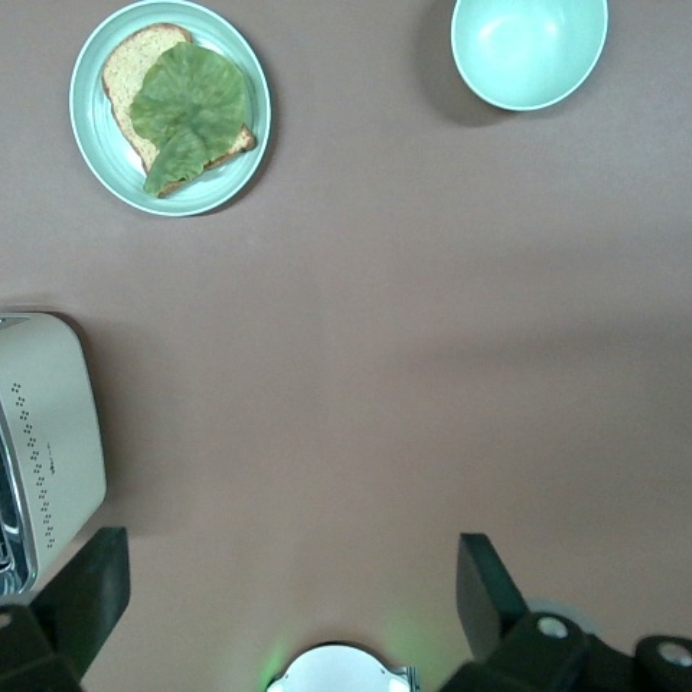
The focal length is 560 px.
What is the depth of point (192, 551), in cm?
69.6
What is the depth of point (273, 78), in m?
0.552
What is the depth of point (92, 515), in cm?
68.8
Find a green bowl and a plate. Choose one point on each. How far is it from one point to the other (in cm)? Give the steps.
Green bowl: pixel (524, 54), depth ≈ 53.5 cm
Plate: pixel (114, 162), depth ≈ 56.8 cm
Difference in the image plane ≈ 41.8 cm
Depth difference = 56.8 − 53.5 = 3.3 cm
Straight-line distance = √(difference in the image plane² + depth difference²) = √(41.8² + 3.3²) = 41.9 cm
